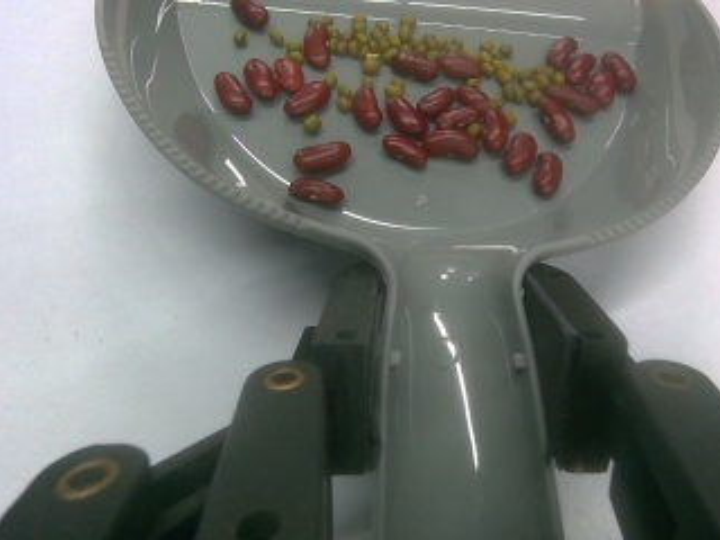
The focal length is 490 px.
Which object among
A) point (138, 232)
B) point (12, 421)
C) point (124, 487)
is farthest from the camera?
point (138, 232)

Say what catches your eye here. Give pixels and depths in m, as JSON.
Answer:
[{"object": "grey dustpan", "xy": [421, 226], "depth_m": 0.130}]

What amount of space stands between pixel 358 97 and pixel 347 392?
108 mm

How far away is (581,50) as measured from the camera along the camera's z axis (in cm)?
16.8

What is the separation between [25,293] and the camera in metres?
0.129

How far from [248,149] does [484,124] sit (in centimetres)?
7.2

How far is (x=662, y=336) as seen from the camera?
12.5 centimetres

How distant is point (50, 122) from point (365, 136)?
0.095m

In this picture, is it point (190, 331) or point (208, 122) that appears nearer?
point (190, 331)

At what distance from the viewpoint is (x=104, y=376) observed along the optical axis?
0.119m

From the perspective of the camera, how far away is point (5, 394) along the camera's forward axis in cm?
11.7

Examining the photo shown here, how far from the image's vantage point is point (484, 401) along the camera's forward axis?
8.2 centimetres

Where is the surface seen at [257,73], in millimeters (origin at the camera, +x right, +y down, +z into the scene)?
(-32, -62, 156)

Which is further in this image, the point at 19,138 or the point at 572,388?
the point at 19,138

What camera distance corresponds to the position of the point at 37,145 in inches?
5.96

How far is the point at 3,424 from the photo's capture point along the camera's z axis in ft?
0.373

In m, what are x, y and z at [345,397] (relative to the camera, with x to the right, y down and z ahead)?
(-0.002, 0.019, 0.074)

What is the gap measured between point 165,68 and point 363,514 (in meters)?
0.134
